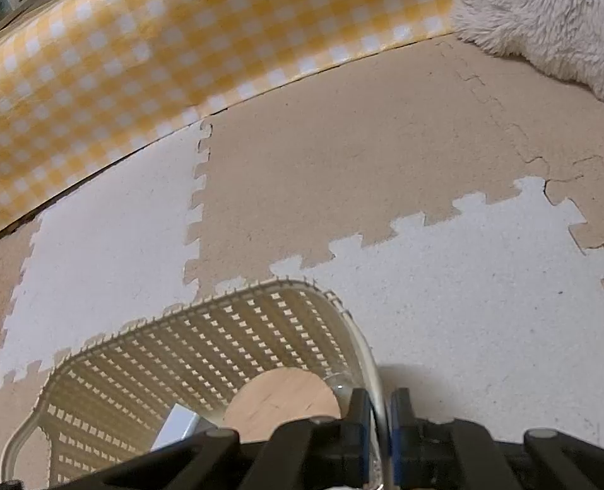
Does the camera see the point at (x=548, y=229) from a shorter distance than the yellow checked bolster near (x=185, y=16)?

yes

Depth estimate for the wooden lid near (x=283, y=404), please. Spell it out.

two hundred twenty-eight millimetres

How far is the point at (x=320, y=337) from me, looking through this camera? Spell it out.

two hundred thirty-six millimetres

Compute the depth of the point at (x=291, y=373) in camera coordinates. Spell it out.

two hundred thirty-eight millimetres

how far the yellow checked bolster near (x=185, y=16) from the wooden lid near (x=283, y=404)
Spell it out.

four hundred nineteen millimetres

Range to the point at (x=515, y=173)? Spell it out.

three hundred twenty-eight millimetres

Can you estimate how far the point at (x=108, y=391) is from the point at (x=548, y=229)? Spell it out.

three hundred three millimetres

